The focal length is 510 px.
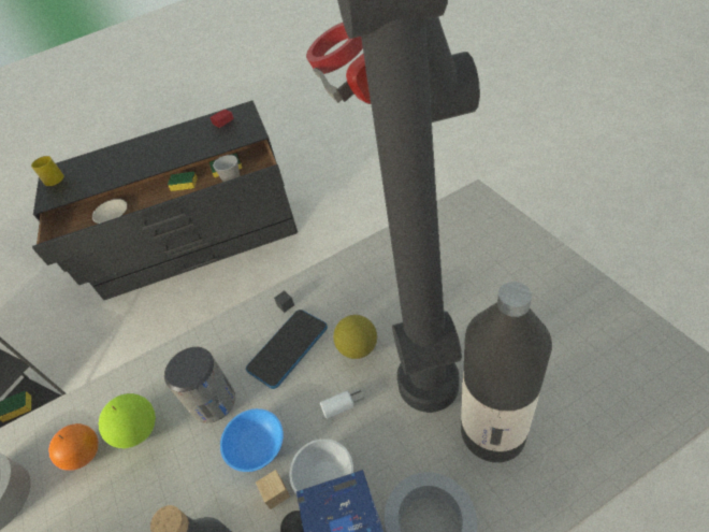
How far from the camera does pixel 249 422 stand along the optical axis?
76.0cm

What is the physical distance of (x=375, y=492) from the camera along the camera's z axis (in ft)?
2.242

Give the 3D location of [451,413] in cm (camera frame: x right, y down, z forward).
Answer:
(14.0, 21.3, 74.3)

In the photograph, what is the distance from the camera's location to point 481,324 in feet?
1.730

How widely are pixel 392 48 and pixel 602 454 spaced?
22.85 inches

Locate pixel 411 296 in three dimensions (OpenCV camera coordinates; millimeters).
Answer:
(66, 35, 596)

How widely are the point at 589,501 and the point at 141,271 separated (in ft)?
5.968

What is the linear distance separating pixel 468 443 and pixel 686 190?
1843 millimetres

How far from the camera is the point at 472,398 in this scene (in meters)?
0.596

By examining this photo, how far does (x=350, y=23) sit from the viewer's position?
1.276 feet

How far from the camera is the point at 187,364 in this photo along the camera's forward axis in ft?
2.384

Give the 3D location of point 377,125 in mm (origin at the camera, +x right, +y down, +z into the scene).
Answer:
(21, -128, 465)

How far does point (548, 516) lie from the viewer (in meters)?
0.639

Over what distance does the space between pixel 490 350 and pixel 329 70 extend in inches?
20.10

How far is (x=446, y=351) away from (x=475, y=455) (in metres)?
0.160

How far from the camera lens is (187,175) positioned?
6.044 feet

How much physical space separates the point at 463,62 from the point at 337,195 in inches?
69.07

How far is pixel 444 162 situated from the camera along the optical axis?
92.84 inches
